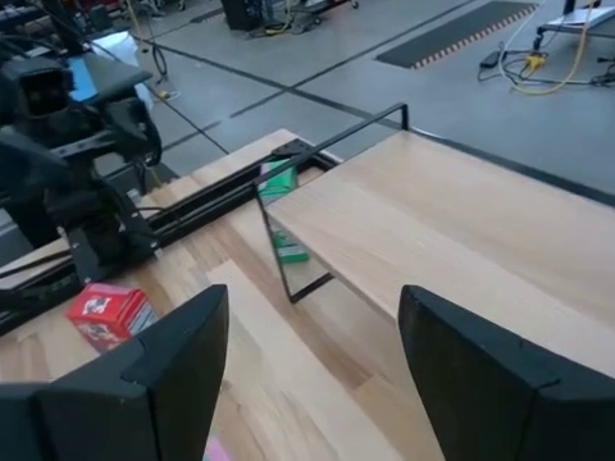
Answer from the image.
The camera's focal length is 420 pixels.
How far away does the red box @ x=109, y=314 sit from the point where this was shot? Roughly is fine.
39cm.
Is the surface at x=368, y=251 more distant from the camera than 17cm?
Yep.
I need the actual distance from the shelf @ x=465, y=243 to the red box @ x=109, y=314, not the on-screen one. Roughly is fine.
33cm.
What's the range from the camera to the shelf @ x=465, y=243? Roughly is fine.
34cm.
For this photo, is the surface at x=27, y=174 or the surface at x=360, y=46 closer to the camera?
The surface at x=27, y=174.
